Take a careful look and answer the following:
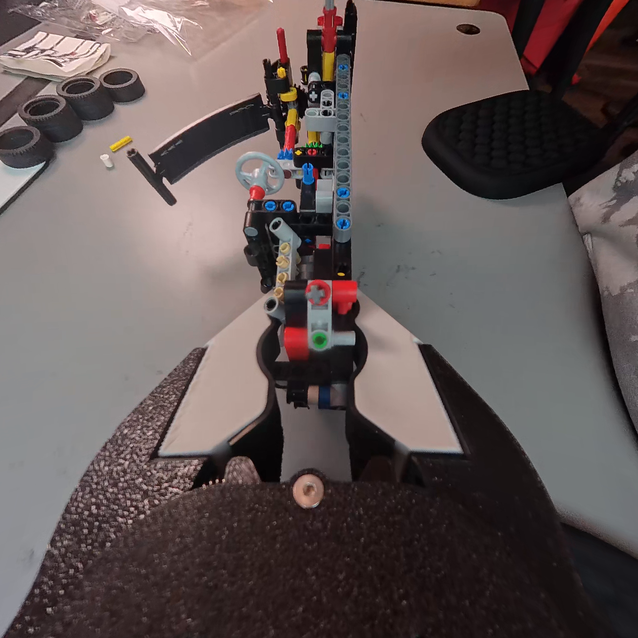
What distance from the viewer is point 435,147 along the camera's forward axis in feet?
0.889

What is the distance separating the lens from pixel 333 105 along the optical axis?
14.7 centimetres

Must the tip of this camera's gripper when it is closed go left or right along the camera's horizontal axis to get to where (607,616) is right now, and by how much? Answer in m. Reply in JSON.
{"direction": "right", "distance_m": 0.127}

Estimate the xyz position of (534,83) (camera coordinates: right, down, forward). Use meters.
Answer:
(0.648, -0.709, 0.805)

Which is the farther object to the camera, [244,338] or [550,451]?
[550,451]

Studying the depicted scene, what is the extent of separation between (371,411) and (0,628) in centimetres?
20.8

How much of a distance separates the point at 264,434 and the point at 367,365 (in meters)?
0.037

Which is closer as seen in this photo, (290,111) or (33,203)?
(290,111)

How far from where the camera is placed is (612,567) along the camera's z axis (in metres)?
0.126

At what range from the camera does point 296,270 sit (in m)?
0.120

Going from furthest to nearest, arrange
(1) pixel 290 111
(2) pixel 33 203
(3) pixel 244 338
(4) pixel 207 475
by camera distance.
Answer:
(2) pixel 33 203, (1) pixel 290 111, (3) pixel 244 338, (4) pixel 207 475

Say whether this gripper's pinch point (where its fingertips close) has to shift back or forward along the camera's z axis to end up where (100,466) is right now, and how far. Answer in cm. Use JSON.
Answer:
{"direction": "back", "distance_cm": 9.3}

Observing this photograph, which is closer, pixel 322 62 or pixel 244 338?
pixel 244 338

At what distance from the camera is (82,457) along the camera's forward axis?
15.5 centimetres

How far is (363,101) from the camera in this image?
0.321 meters

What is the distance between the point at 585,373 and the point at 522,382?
0.047 metres

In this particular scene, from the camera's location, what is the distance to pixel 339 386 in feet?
0.326

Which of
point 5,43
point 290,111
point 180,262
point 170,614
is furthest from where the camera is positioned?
point 5,43

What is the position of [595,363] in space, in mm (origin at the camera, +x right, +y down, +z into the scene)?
(195, 32, 189)

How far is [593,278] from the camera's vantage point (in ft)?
0.722

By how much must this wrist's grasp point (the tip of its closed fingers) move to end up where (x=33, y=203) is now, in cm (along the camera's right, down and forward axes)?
(-25.3, -8.7, 8.4)

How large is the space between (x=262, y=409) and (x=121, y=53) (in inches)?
20.62

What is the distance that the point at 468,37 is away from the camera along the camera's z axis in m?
0.400

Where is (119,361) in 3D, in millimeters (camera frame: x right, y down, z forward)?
(-134, 28, 180)

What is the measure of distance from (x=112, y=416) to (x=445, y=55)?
22.29 inches

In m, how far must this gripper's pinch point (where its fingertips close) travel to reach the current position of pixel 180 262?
0.132

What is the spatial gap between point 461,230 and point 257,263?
0.644 ft
